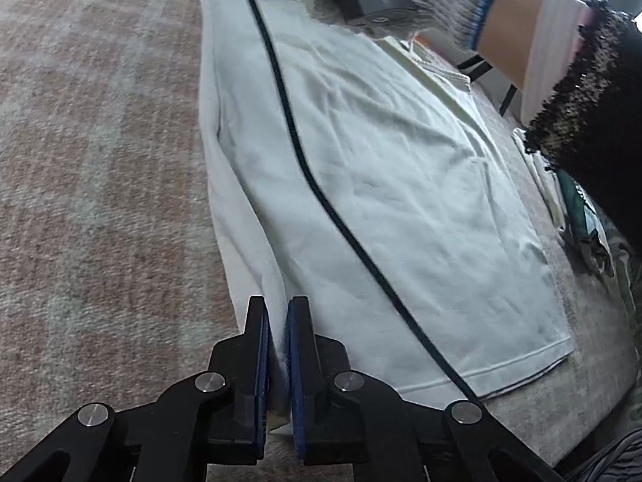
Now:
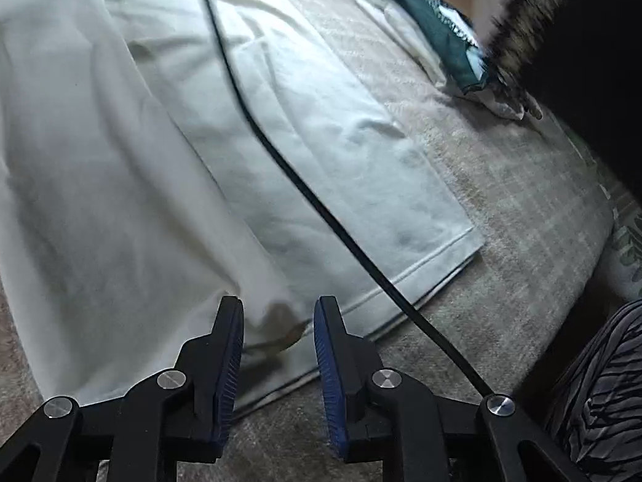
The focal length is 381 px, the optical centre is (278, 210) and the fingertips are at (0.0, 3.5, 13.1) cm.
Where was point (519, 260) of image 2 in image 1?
[586, 370]
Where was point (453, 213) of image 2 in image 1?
[562, 324]
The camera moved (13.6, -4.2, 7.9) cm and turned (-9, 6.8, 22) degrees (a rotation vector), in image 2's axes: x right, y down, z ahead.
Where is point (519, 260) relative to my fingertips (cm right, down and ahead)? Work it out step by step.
In image 1: (586, 370)
Lens distortion: too large to triangulate
Depth ≈ 25.6 cm
Right of the camera ≈ 19.2 cm
Down from the camera ≈ 4.0 cm
From the fingertips = (right, down, depth) - fingertips = (19.2, 4.0, 25.6) - (0.0, 3.5, 13.1) = (19.2, 0.5, 12.5) cm
Would the fingertips close on that exact spot? no
